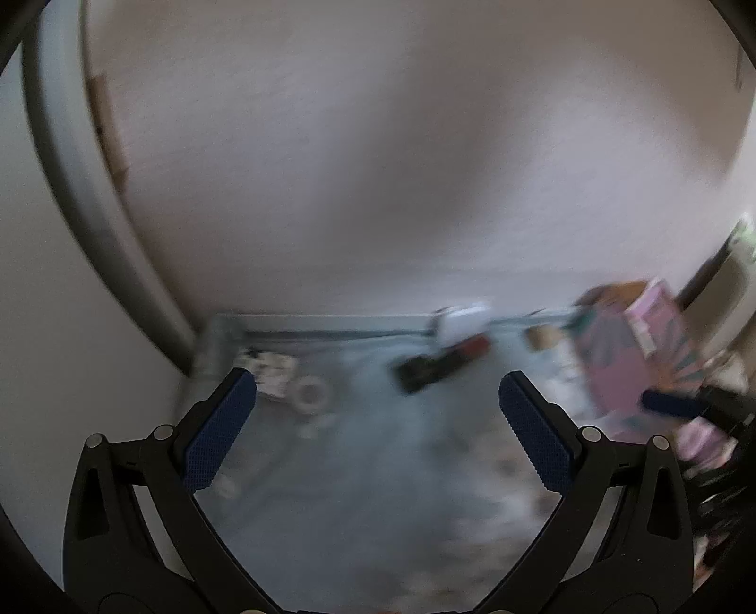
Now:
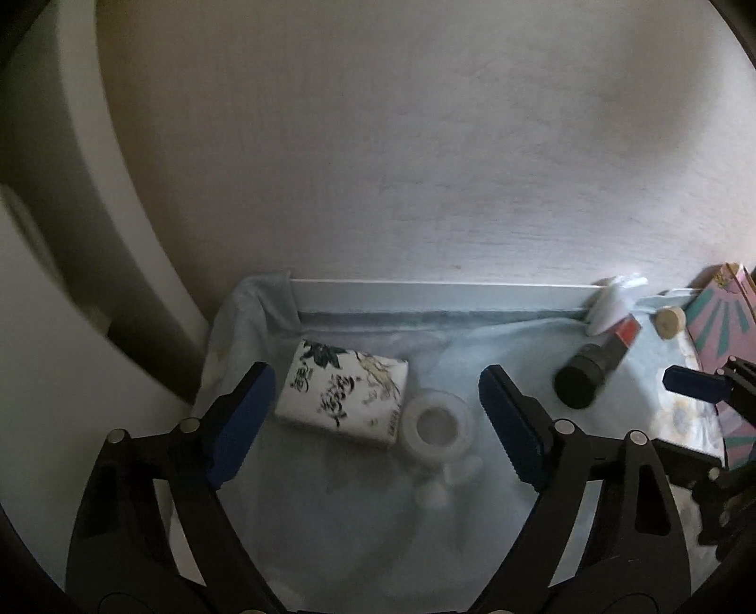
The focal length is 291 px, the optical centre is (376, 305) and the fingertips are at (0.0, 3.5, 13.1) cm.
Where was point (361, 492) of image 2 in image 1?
[269, 425]
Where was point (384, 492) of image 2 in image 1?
[281, 427]
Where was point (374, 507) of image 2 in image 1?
[273, 434]
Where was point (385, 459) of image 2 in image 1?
[282, 409]
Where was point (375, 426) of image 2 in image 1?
[275, 390]
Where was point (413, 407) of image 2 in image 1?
[299, 383]
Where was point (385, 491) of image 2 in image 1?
[281, 426]
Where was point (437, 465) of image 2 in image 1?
[310, 416]
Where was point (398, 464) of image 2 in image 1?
[288, 412]
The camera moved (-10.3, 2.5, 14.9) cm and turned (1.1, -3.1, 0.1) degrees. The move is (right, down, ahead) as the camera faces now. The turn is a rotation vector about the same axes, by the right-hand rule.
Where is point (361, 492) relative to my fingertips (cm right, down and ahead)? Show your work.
Same point in image 1: (269, 425)
Lens distortion: too large to triangulate
Depth by eye: about 16.6 cm
Right of the camera: about -1.0 cm
Down from the camera: about 12.5 cm
From the fingertips = (right, down, depth) - fingertips = (-1.0, 12.5, 16.6) - (0.0, 3.5, 13.1) = (-1.0, 9.0, 3.5) cm
Is that point where the fingertips would close? no
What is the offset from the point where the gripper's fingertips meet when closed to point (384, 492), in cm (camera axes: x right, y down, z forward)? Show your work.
Same point in image 1: (281, 427)
Lens distortion: too large to triangulate
Depth by eye: about 16.7 cm
Right of the camera: about 0.6 cm
Down from the camera: about 12.6 cm
From the fingertips = (right, down, depth) - fingertips = (0.6, 12.6, 16.7) - (0.0, 3.5, 13.1) = (0.6, 9.1, 3.6) cm
Is that point where the fingertips would close? no
